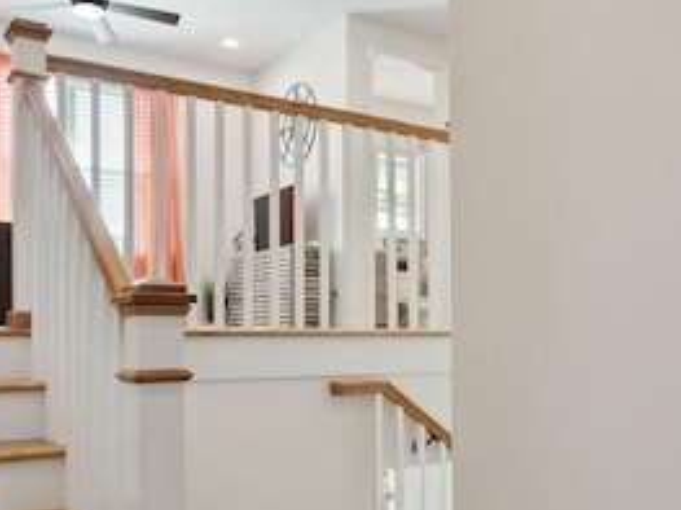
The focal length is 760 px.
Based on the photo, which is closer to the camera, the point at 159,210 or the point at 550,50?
the point at 550,50

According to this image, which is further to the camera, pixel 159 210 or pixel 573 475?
pixel 159 210

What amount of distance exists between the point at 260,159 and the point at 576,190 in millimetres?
5504

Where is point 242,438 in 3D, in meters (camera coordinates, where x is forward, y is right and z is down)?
(2.95, -0.38, 0.73)

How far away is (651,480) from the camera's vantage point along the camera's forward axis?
1.65m

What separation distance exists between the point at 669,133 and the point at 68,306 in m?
1.52

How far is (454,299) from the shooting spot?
230 centimetres

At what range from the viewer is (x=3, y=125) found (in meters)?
6.36

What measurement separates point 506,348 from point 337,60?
15.5ft

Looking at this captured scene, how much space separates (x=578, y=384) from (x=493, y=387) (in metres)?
0.32

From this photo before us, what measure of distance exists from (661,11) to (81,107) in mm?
5666

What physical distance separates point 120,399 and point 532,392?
41.5 inches

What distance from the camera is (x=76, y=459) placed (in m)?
1.94

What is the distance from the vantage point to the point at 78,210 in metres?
1.85

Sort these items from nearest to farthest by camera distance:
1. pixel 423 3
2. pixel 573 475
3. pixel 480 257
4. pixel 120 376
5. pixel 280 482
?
pixel 120 376 < pixel 573 475 < pixel 480 257 < pixel 280 482 < pixel 423 3

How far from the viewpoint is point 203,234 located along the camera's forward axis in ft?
22.2

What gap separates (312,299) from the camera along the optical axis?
4.86m

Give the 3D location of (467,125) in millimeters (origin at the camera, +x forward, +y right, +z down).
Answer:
(2305, 384, -375)

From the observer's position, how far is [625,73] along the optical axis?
70.6 inches

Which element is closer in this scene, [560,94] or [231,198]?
[560,94]

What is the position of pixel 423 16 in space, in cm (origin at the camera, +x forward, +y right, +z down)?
(644, 70, -191)

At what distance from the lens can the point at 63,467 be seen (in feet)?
6.69

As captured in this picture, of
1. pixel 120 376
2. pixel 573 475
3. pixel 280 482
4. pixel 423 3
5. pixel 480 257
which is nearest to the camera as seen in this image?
pixel 120 376
